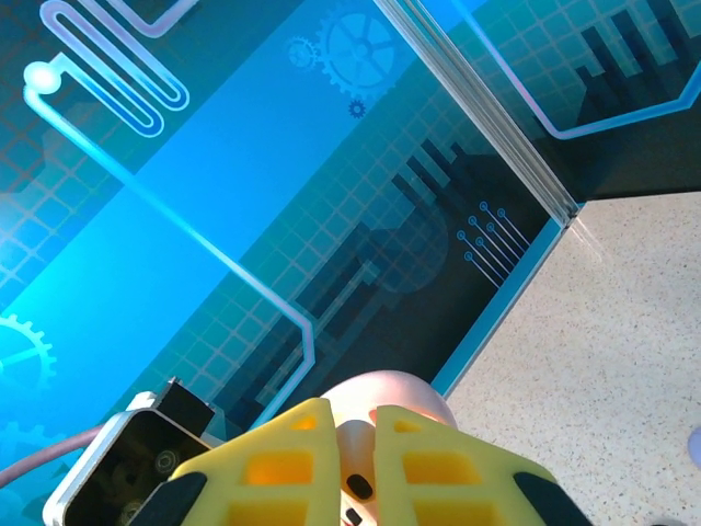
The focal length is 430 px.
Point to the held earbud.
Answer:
(356, 466)

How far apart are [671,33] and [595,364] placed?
412 millimetres

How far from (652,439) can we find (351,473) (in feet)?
1.681

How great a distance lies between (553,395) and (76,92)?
76.6 cm

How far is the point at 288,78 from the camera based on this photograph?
2.213 feet

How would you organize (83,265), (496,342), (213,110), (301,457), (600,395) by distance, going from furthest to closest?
(496,342)
(213,110)
(83,265)
(600,395)
(301,457)

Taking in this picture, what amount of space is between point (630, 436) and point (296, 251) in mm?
508

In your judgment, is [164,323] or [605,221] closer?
[164,323]

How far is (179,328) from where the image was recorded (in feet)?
2.120

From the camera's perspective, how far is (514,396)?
625 mm

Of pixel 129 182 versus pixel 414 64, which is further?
pixel 414 64

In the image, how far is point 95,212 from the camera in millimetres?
596

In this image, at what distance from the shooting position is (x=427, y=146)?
76.9cm

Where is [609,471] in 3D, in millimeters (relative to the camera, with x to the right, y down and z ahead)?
(279, 222, 460)

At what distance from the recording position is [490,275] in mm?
834

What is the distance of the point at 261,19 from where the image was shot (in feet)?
2.138

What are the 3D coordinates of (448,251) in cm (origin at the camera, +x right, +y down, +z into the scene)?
(17.9, -3.0, 79.8)

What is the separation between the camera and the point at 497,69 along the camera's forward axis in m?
0.717
